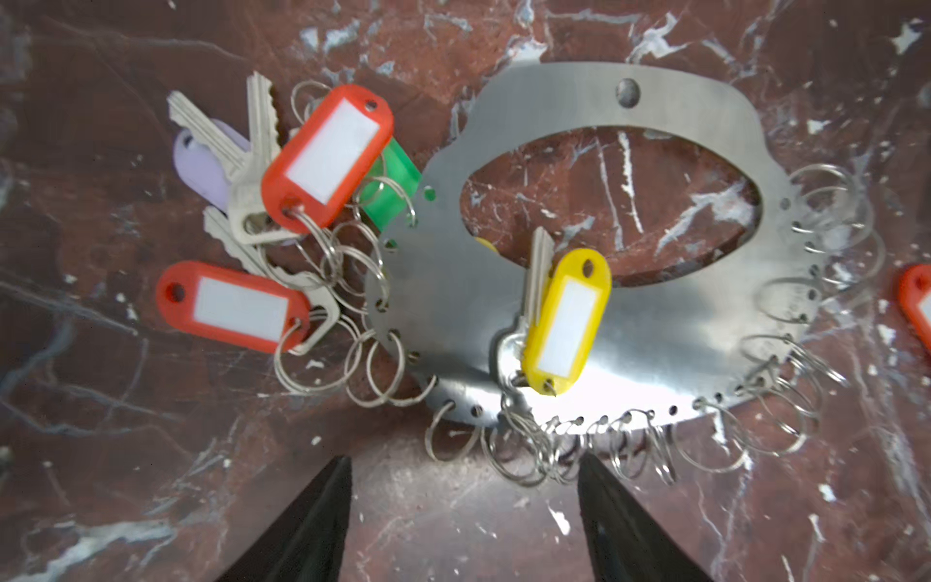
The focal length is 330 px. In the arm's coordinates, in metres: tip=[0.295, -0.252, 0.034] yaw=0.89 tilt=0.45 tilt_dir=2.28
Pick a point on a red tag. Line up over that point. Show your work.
Red tag: at (228, 306)
Where the gripper would land: (454, 434)
Offset right in the image ~ -0.074 m
Offset up in the image ~ 0.045 m
Image right, in the arm's axes = (cos(yaw), sin(yaw)) = (cos(0.89), sin(0.89)) = (0.629, 0.777)
Image up, in the arm's axes = (-sin(yaw), cos(yaw)) = (-0.777, 0.629)
Move = offset right * image right + offset up * image up = -0.074 * (0.629, 0.777) + 0.045 * (-0.777, 0.629) = (-0.082, -0.029) m
New position = tip + move = (0.295, -0.252) + (-0.082, -0.029) = (0.213, -0.281) m
Distance to move = sqrt((-0.082)**2 + (-0.029)**2) = 0.087 m
Lined up before the move (within 0.02 m)? 0.087 >= 0.02, so no
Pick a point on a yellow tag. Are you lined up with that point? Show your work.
Yellow tag: at (560, 338)
Where the gripper would land: (454, 434)
Offset right in the image ~ 0.034 m
Offset up in the image ~ 0.036 m
Image right, in the arm's axes = (cos(yaw), sin(yaw)) = (cos(0.89), sin(0.89)) = (0.629, 0.777)
Image up, in the arm's axes = (-sin(yaw), cos(yaw)) = (-0.777, 0.629)
Move = offset right * image right + offset up * image up = 0.034 * (0.629, 0.777) + 0.036 * (-0.777, 0.629) = (-0.007, 0.049) m
New position = tip + move = (0.295, -0.252) + (-0.007, 0.049) = (0.288, -0.203) m
Distance to move = sqrt((-0.007)**2 + 0.049**2) = 0.049 m
Lined up (within 0.02 m)? 0.049 >= 0.02, so no
